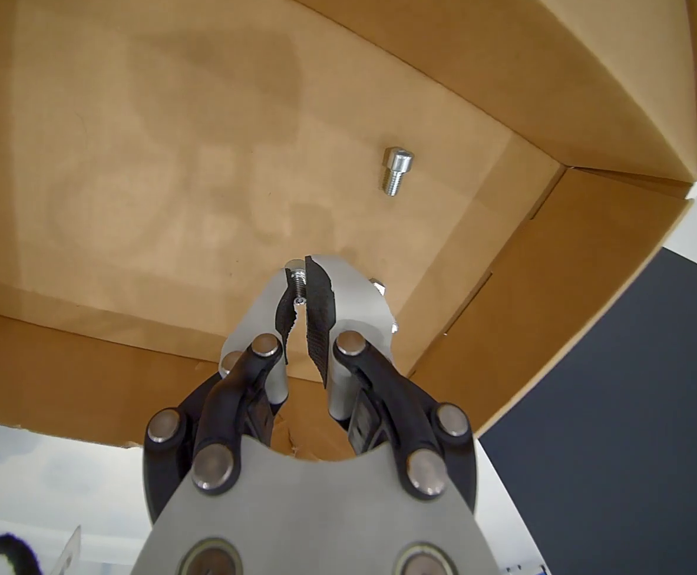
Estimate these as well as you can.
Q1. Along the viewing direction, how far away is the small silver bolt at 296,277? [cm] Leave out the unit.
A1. 12.3

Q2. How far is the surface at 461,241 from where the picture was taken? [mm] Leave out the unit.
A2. 177

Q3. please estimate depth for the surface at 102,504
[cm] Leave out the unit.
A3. 27.7

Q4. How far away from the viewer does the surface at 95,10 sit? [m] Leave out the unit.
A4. 0.087

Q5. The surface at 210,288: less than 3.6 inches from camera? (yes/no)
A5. No.

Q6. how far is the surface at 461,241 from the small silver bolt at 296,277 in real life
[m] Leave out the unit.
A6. 0.109

